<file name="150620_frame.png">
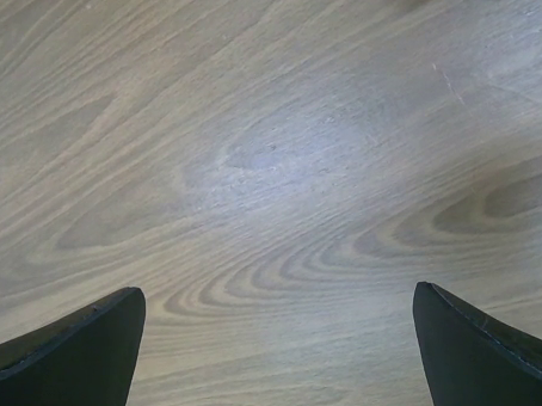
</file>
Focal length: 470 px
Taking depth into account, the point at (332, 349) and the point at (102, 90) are 208 mm apart.
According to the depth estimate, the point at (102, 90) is 299 mm from the camera.
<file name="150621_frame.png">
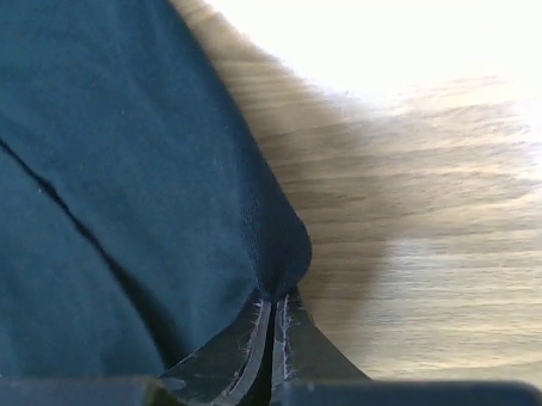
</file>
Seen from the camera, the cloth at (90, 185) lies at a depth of 260 mm.
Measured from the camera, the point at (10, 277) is 313 mm away.
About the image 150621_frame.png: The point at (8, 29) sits 247 mm from the camera.
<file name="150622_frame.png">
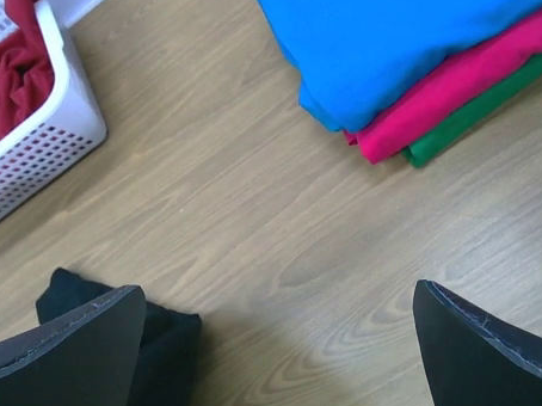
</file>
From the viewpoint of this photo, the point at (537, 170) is 346 mm away.
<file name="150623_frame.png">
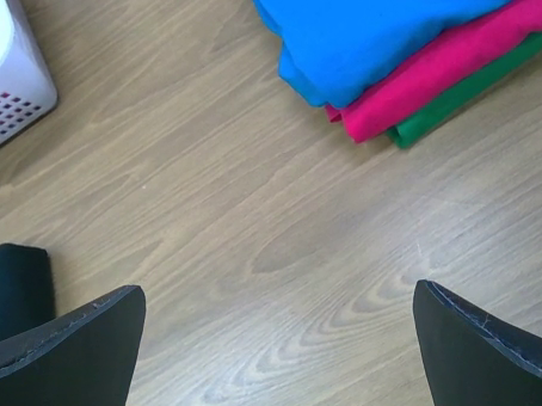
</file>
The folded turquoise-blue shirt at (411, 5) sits 292 mm from the camera.
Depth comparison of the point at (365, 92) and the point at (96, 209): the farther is the point at (96, 209).
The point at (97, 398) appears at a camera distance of 114 mm.
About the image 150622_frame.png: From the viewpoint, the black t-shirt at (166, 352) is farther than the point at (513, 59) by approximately 82 mm.
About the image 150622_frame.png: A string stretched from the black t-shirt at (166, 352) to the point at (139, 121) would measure 256 mm.
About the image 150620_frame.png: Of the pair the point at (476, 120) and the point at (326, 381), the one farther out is the point at (326, 381).
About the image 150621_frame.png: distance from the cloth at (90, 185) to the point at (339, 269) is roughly 143 mm
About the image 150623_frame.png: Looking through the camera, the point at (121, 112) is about 458 mm away.
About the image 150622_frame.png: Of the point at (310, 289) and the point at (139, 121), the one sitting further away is the point at (139, 121).
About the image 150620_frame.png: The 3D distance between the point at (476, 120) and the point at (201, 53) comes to 147 mm.
